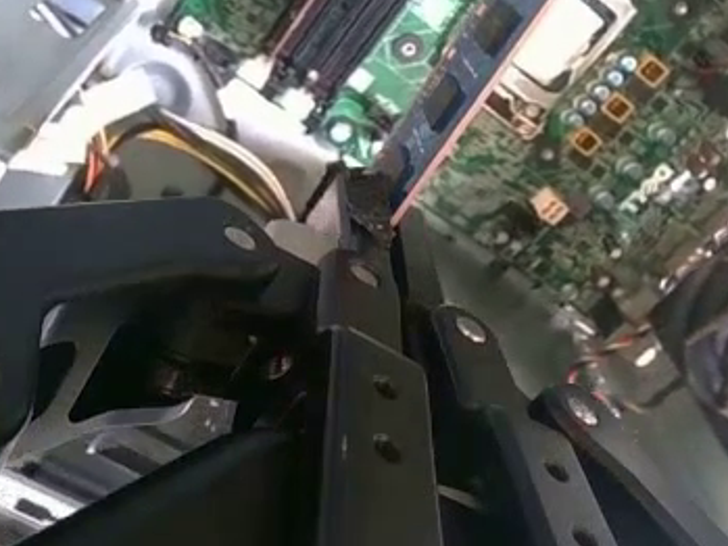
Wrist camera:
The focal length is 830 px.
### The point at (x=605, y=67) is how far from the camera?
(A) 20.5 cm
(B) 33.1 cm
(B)

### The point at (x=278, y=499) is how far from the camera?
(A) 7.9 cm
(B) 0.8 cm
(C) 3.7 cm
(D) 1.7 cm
(A)

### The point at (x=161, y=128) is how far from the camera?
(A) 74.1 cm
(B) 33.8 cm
(B)

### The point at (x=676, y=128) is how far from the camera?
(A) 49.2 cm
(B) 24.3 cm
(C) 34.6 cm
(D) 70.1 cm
(C)

